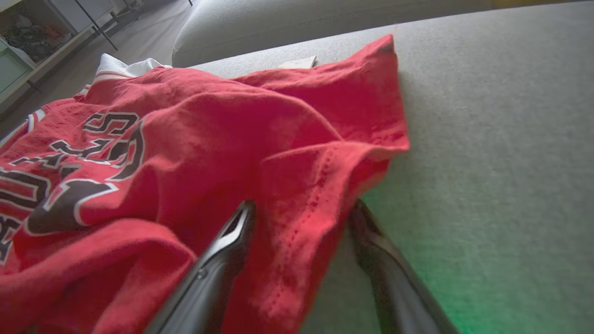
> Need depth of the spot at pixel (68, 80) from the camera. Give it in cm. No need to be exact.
That's 164 cm.
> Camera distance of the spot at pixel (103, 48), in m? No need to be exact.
About 1.86 m.
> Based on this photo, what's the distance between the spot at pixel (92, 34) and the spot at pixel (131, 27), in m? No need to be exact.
approx 0.53 m
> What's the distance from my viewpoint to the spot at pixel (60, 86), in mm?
Somewhere near 1631 mm.
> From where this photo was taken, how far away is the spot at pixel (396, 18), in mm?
About 335 mm from the camera.
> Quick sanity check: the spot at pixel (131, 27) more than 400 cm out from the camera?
No.
